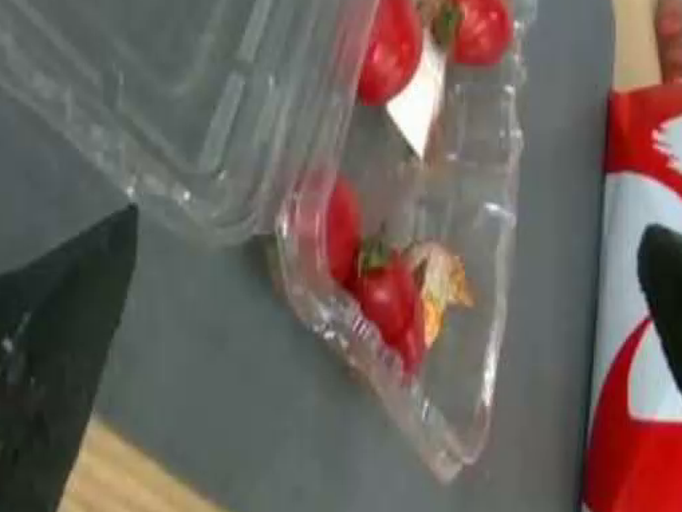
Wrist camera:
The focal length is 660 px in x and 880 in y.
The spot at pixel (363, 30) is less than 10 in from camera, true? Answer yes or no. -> Yes
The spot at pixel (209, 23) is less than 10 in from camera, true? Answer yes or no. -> Yes
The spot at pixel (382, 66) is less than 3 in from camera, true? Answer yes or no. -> No
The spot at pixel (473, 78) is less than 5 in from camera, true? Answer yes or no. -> No
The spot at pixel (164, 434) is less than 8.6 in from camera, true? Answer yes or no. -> Yes
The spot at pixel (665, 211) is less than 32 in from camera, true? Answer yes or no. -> Yes
